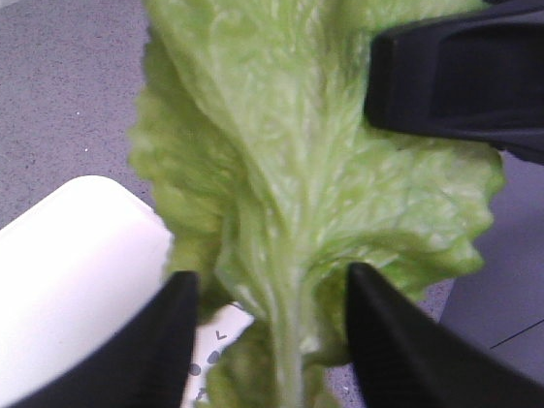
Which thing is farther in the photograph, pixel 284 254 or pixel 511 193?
pixel 511 193

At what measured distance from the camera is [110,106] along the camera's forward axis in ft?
1.810

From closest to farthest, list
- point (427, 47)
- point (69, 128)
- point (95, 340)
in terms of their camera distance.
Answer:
1. point (427, 47)
2. point (95, 340)
3. point (69, 128)

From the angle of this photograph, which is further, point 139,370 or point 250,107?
point 250,107

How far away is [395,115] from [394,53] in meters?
0.015

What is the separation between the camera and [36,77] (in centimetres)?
55.0

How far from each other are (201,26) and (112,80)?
20.26 inches

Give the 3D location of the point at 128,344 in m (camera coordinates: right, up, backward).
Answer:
(-0.024, -0.024, -0.083)

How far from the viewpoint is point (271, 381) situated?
0.369 feet

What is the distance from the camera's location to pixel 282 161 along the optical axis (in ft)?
0.363

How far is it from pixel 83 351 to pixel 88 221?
0.120 meters

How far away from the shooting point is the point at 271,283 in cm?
11.0

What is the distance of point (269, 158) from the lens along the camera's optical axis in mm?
110

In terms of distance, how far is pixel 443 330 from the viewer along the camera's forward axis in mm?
87

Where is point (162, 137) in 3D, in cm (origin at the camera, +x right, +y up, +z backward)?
(-2.9, 1.8, -12.5)

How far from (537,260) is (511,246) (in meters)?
0.062

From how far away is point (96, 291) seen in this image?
0.422 meters

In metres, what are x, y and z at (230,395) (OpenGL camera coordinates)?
(-0.010, -0.046, -0.119)

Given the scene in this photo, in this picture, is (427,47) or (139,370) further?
(427,47)

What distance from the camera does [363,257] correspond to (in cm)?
13.1

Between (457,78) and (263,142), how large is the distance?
0.160ft

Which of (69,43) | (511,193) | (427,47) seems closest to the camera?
(427,47)

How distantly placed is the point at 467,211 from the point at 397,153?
28 mm
